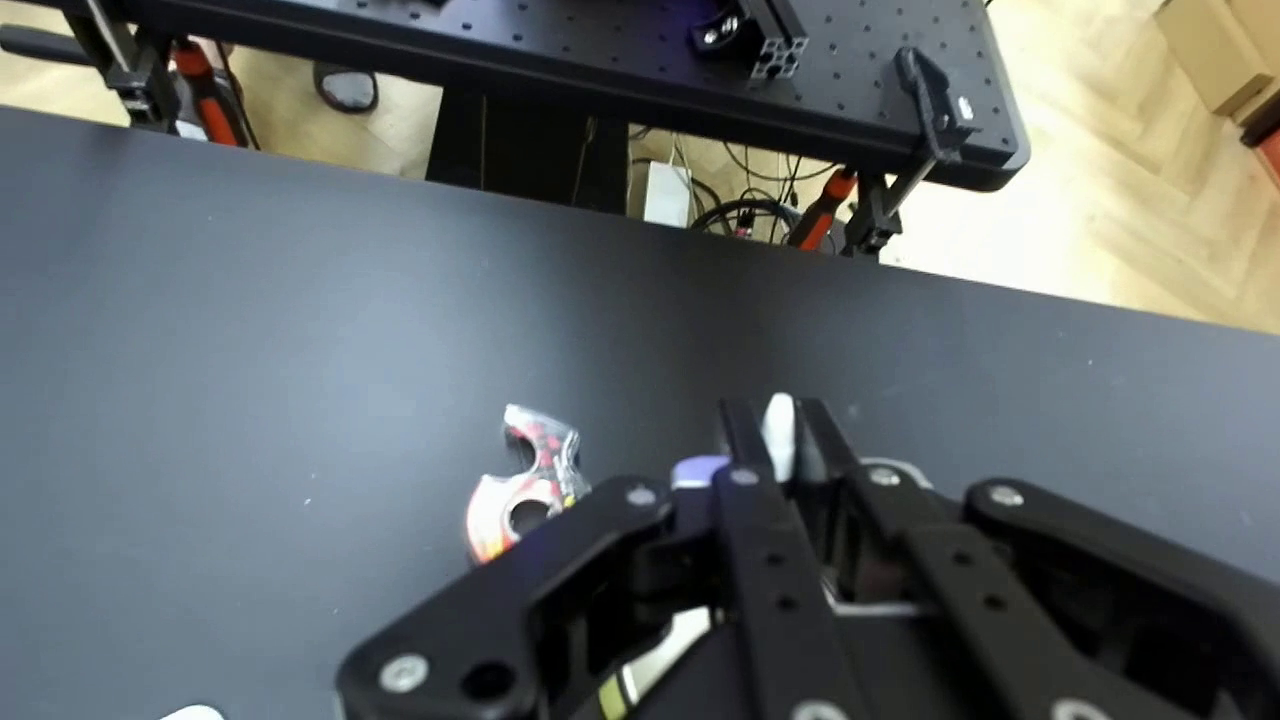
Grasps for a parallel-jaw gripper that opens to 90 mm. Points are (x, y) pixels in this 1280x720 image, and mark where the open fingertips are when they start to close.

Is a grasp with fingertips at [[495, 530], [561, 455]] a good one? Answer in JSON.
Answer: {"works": false, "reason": "too_narrow"}

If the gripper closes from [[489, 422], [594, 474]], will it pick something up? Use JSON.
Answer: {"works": true}

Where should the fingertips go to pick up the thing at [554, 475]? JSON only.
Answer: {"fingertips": [[450, 496], [597, 467]]}

